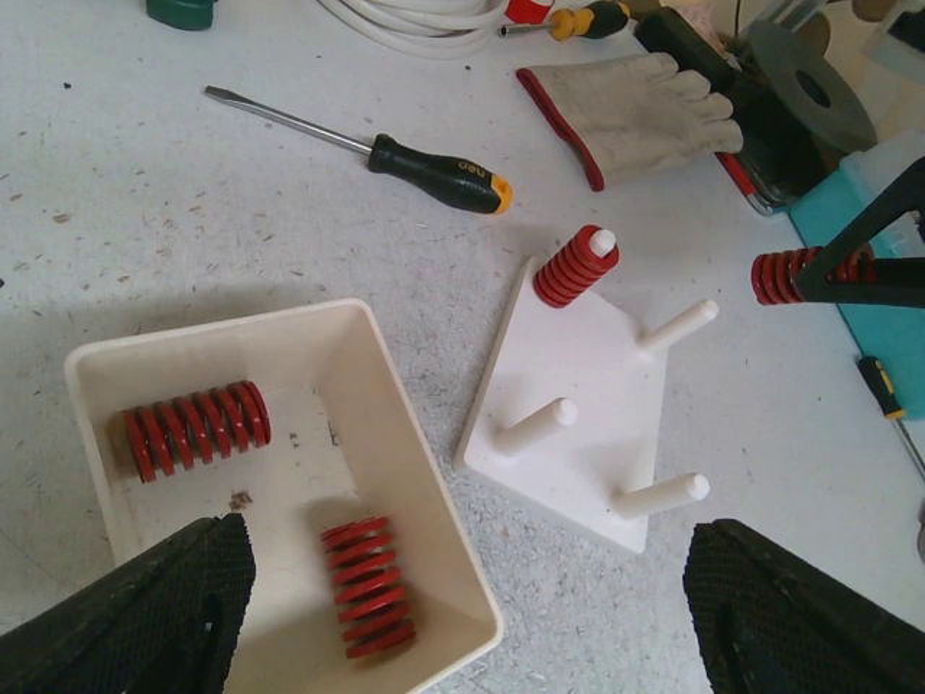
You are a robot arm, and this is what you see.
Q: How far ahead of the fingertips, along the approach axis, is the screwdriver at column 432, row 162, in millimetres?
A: 309 mm
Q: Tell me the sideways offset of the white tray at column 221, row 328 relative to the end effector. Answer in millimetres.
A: left: 95 mm
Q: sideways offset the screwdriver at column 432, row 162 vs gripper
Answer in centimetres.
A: left: 2.9 cm
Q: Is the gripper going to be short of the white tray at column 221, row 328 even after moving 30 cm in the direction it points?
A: no
